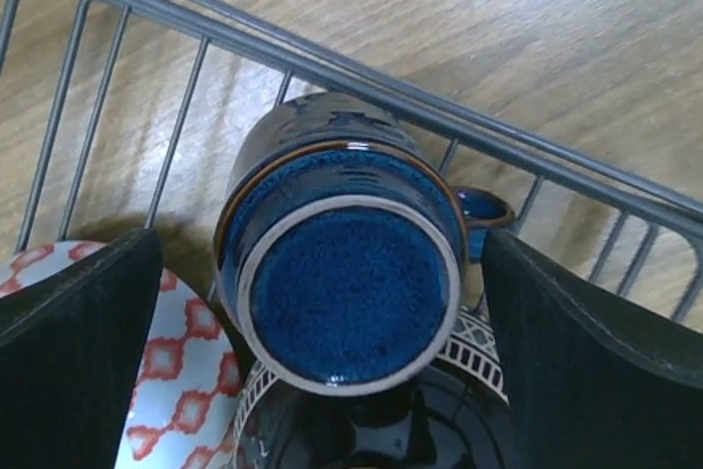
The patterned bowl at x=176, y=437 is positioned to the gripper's left.
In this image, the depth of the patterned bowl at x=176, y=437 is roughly twenty centimetres.
